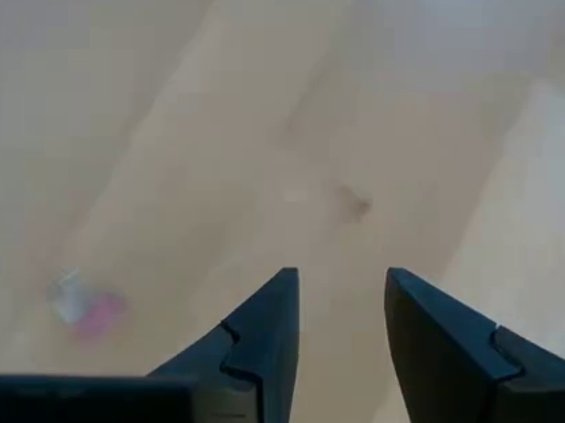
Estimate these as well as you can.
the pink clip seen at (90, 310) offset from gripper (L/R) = Left: 8 cm
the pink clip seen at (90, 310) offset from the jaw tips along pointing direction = 4 cm
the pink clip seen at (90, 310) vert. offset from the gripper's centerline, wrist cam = Down: 3 cm
